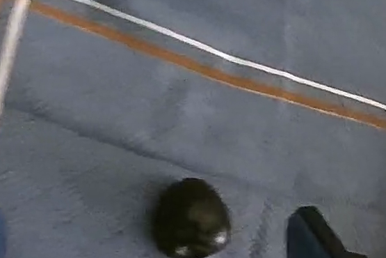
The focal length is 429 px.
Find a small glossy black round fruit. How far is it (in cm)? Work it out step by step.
Pixel: (192, 220)
Edges: (150, 229), (228, 209)
Size in pixels = √((228 − 150)² + (229 − 209)²) = 81 px
Physical size ≈ 2.6 cm
Depth = focal length × physical size ÷ size in pixels = 429 × 2.6 ÷ 81 = 13.8 cm
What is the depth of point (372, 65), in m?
0.18
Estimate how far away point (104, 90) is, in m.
0.15
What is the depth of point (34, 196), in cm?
13.6
